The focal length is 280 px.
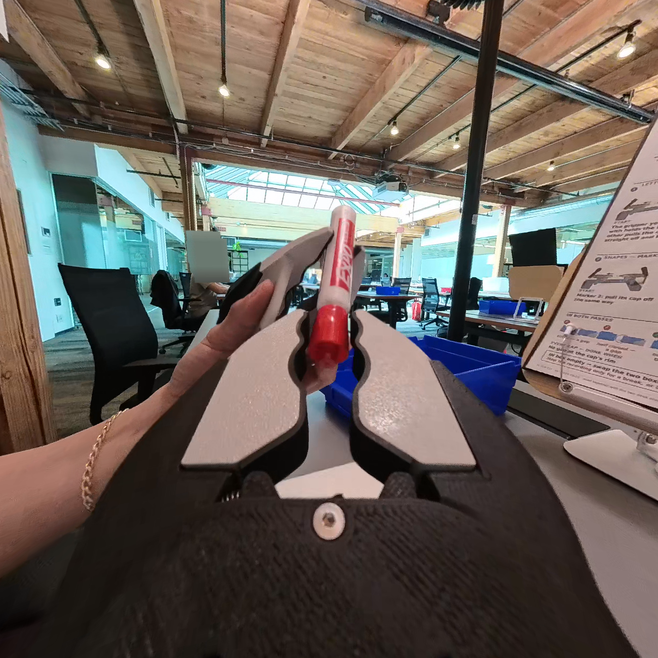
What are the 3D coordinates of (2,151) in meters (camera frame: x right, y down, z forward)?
(-0.696, -0.377, 0.588)

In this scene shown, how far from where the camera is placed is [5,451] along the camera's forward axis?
0.580 meters

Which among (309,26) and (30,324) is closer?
(30,324)

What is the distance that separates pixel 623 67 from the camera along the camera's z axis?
125.65 inches

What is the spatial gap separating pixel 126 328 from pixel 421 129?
17.100 ft

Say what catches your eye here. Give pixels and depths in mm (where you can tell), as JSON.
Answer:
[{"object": "white stand", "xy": [619, 459], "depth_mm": 364}, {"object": "printed instruction sheet", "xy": [612, 284], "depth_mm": 353}, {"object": "blue bin", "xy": [470, 370]}, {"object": "grey table", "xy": [569, 498]}, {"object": "gold chain bracelet", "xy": [89, 464]}]

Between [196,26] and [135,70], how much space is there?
121.2cm

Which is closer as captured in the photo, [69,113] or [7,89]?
[7,89]

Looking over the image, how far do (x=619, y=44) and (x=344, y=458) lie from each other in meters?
5.069

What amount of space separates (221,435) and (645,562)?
1.234ft

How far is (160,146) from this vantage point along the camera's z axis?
14.166 feet

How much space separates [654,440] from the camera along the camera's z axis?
1.223ft

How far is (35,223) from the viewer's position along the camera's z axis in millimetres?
3665

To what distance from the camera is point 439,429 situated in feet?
0.233

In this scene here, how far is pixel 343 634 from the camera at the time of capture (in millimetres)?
38

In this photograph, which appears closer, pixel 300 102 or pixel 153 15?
pixel 153 15

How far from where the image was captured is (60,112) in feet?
12.172

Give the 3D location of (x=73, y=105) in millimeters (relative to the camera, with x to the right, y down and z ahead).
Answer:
(-3450, -3016, 3723)
